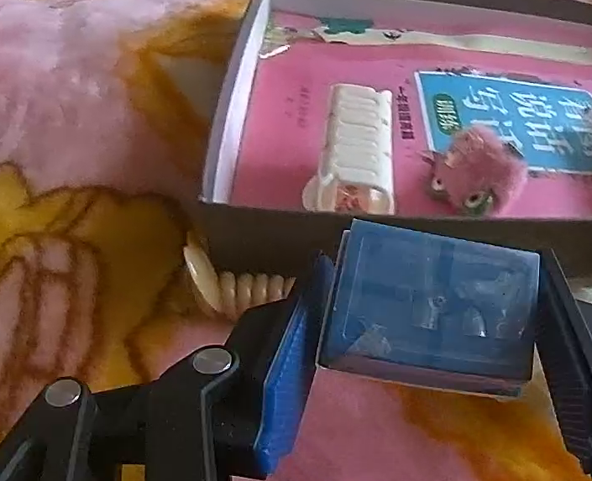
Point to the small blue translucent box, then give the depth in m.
(432, 305), 0.10 m
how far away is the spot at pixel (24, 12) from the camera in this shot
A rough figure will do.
around 0.34 m
